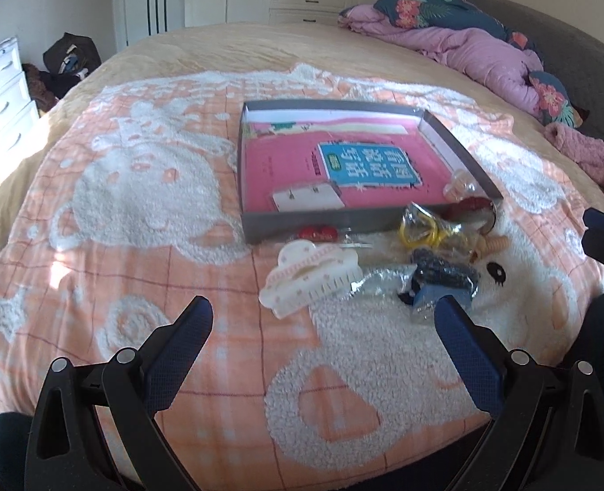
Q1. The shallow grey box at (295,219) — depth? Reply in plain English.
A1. That's 233 millimeters.

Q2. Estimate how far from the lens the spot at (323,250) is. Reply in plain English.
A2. Its depth is about 206 millimeters.

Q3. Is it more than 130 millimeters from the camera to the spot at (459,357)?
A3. no

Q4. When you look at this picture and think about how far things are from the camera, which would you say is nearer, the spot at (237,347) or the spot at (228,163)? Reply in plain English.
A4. The spot at (237,347) is nearer the lens.

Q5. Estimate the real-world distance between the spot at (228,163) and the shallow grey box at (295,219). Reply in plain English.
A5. Around 145 millimeters, point to point.

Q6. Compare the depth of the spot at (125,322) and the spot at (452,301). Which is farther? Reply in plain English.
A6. I think the spot at (125,322).

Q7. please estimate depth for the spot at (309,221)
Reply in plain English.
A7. It's 238 millimeters away.

